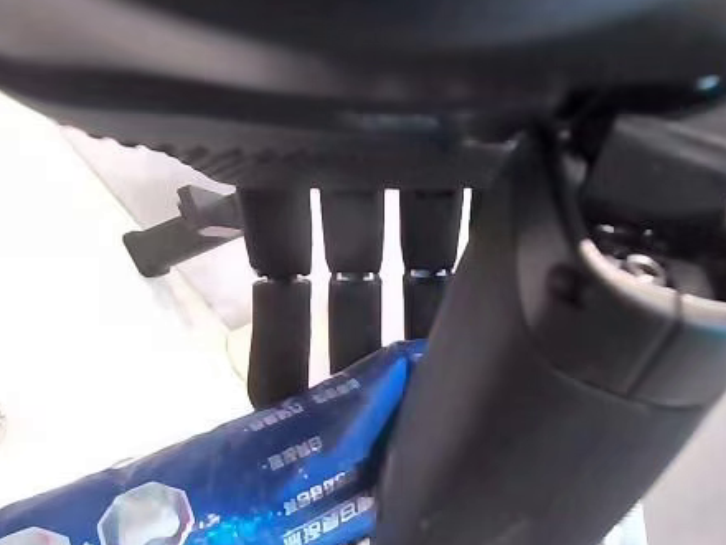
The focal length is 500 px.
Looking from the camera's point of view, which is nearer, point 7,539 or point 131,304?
point 7,539

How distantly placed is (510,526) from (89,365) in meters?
0.514

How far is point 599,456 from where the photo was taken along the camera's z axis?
0.058 meters

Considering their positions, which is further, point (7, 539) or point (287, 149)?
point (7, 539)

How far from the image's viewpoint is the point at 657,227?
0.053 m

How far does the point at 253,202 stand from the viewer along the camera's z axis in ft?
0.421

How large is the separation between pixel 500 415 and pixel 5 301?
0.491 m

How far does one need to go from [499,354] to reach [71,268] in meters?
0.504

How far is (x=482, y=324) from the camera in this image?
0.061 m

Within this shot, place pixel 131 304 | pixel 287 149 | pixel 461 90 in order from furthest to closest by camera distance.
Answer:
pixel 131 304 → pixel 287 149 → pixel 461 90

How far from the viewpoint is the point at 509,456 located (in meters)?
0.063

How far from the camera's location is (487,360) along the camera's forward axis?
0.199ft

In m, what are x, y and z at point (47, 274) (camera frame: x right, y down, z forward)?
(-0.266, 0.004, 0.459)

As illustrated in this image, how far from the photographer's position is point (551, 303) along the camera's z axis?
53 millimetres

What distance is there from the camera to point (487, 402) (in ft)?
0.204

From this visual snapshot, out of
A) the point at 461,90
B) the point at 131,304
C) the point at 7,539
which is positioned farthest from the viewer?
the point at 131,304

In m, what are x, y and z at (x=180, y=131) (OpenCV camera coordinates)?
(-0.020, -0.016, 0.061)

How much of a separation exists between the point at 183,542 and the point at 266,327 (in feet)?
0.187

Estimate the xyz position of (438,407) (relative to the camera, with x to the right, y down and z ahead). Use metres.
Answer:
(0.011, 0.020, 0.071)

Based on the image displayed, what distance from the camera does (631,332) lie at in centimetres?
4.9

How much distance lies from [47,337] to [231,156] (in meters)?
0.475

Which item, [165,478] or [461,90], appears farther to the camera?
[165,478]

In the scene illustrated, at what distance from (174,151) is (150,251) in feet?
1.793
